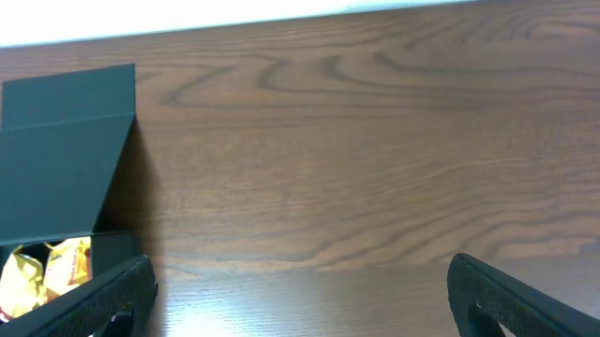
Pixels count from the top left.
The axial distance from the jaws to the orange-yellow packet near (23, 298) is 0.190 metres.
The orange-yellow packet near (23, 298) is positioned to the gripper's left.
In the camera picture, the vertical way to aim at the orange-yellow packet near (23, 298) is down.
